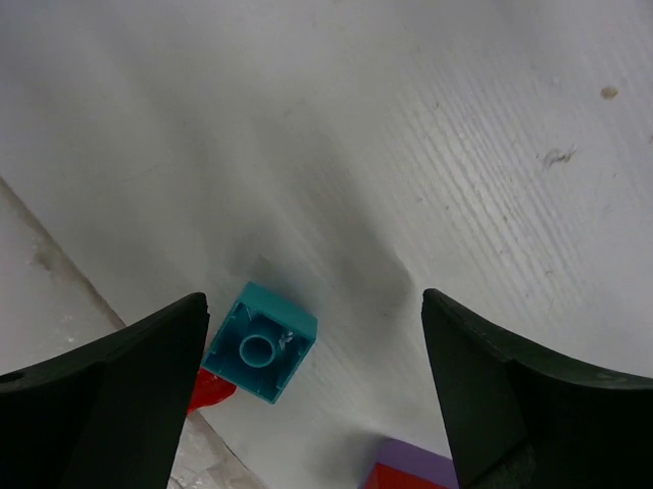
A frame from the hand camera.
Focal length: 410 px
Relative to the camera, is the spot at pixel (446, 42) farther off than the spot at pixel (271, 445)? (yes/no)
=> no
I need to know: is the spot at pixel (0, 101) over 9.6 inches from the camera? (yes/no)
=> no
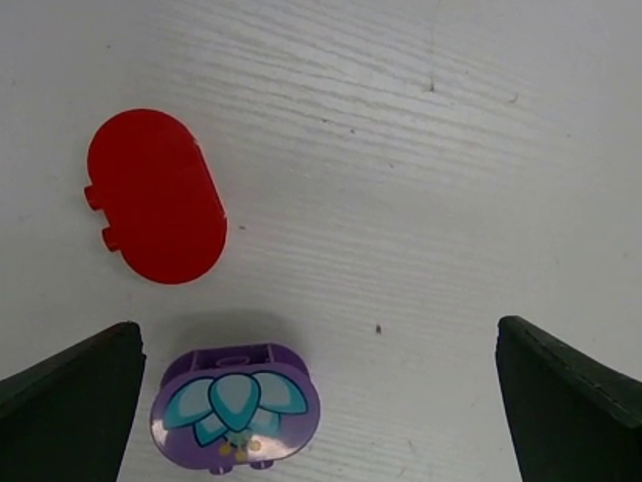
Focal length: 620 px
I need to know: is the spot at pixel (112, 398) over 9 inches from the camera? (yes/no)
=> no
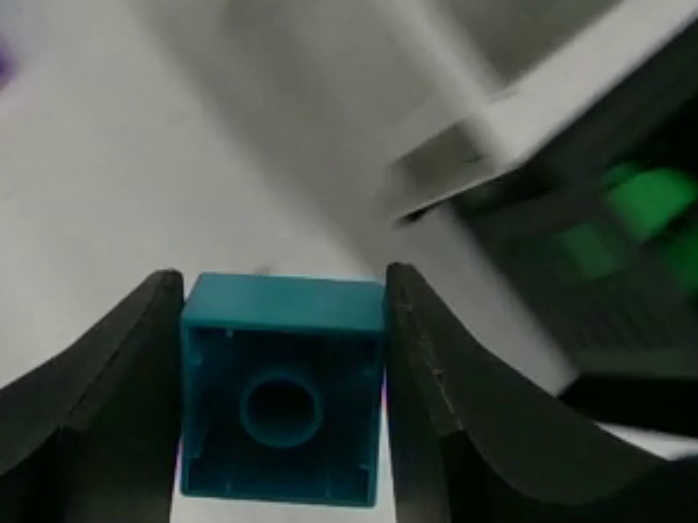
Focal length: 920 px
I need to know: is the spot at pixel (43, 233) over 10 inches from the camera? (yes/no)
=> yes
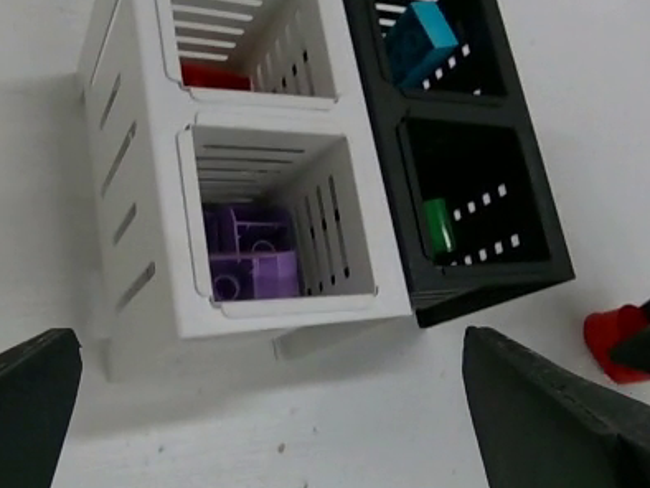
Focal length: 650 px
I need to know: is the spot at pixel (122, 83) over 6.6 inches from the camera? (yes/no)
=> yes
